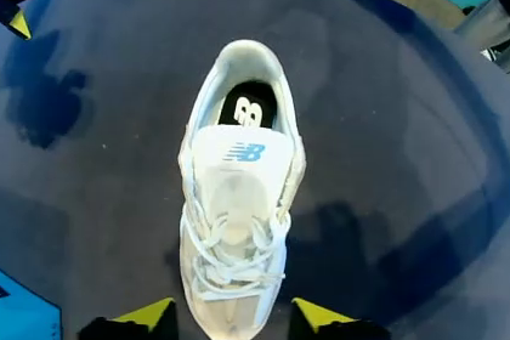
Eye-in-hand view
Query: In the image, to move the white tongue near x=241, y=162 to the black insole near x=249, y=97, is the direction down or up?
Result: Up
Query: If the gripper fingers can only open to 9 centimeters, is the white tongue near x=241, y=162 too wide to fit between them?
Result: No
